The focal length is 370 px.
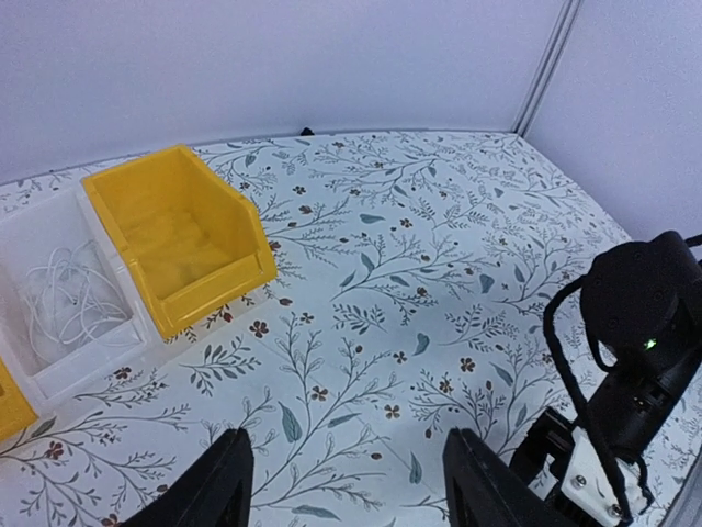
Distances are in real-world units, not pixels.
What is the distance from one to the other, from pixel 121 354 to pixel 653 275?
1.113 feet

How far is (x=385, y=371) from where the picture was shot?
1.040ft

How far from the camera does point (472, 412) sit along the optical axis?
0.302 meters

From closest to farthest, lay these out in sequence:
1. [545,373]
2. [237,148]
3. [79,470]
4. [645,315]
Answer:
1. [645,315]
2. [79,470]
3. [545,373]
4. [237,148]

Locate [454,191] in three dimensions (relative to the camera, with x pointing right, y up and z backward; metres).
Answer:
(0.162, 0.101, -0.546)

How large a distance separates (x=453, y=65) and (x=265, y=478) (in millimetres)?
712

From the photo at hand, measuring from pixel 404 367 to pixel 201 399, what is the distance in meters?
0.176

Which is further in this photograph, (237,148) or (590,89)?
(590,89)

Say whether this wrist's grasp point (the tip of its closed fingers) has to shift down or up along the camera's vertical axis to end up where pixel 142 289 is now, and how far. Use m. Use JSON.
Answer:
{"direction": "up", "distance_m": 0.029}

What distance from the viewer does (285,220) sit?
0.427 meters

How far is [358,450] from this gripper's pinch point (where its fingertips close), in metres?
0.195

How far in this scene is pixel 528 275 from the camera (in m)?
0.446

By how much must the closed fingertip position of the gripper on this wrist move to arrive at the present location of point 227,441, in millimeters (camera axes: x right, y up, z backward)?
(-30, 6, 11)

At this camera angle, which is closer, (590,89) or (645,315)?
(645,315)

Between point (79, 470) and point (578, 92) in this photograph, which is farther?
point (578, 92)

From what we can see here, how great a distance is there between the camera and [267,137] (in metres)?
0.571

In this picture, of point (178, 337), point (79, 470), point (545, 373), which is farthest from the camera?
point (545, 373)

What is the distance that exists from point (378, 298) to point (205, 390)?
18.9cm

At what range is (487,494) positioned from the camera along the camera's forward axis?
2.43 inches

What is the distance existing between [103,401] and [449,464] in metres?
0.275

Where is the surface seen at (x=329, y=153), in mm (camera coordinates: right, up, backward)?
(-27, 159, -549)

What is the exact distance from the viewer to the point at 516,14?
1.943 feet

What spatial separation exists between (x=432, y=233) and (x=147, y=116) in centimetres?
43.3

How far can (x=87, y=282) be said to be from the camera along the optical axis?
0.305 metres

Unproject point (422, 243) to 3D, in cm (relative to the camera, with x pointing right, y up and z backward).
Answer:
(9.1, 1.8, -44.6)

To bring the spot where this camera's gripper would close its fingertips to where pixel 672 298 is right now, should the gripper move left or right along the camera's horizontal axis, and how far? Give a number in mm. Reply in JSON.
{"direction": "right", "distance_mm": 149}

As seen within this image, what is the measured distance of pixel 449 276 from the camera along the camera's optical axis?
1.364 feet
